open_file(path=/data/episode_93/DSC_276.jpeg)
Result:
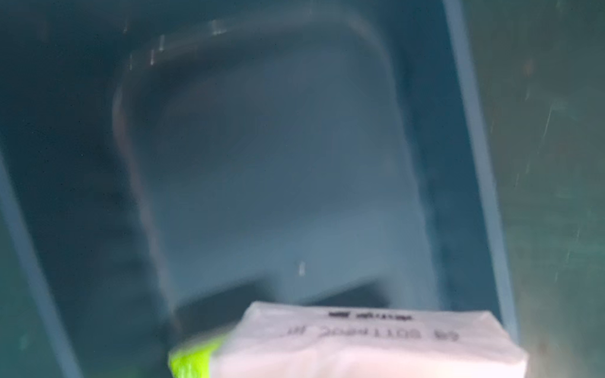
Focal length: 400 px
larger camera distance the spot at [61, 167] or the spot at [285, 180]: the spot at [285, 180]
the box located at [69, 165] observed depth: 7.0 inches
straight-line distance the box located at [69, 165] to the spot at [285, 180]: 3.4 inches
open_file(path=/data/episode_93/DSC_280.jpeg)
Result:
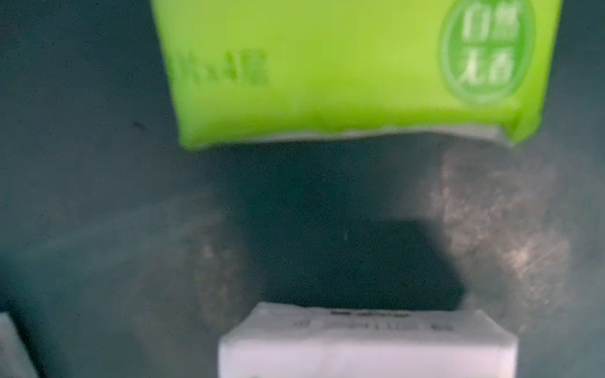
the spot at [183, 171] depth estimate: 3.4 inches
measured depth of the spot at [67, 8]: 3.2 inches
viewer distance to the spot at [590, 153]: 3.0 inches
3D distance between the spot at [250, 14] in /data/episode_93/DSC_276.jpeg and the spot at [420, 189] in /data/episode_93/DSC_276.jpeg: 4.3 inches
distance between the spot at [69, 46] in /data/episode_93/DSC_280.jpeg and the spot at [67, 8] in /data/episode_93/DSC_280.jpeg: 0.2 inches
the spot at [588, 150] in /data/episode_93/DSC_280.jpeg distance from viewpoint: 3.0 inches
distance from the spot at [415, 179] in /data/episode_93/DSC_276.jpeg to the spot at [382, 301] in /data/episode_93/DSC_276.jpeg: 2.4 inches
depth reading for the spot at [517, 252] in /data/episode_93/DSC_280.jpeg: 3.3 inches
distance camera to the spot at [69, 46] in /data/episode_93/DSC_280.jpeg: 3.3 inches
